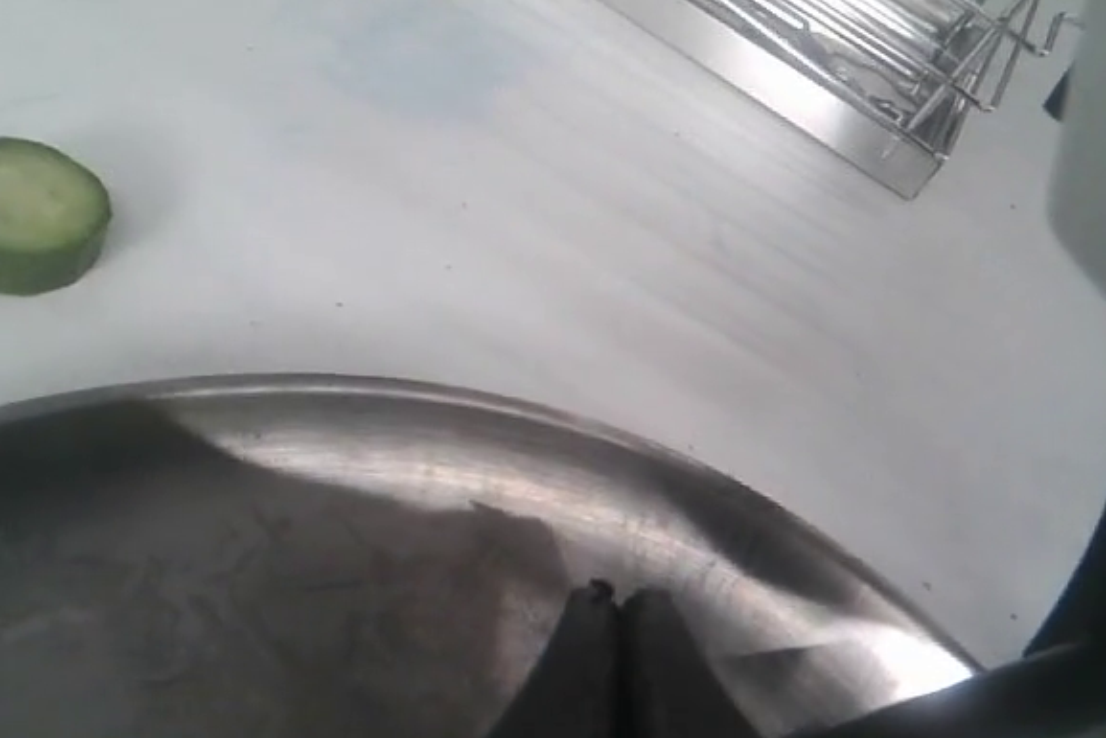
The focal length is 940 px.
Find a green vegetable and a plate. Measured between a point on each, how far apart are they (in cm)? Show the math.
Green vegetable: pixel (56, 211), depth ≈ 16.2 cm
Plate: pixel (273, 585), depth ≈ 14.5 cm
Gap across the image ≈ 7.4 cm
Depth gap = 16.2 - 14.5 = 1.7 cm
Distance = √(gap across the image² + depth gap²) = √(7.4² + 1.7²) = 7.6 cm
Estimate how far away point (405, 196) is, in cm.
20.9
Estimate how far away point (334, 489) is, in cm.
15.7
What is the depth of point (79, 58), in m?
0.199
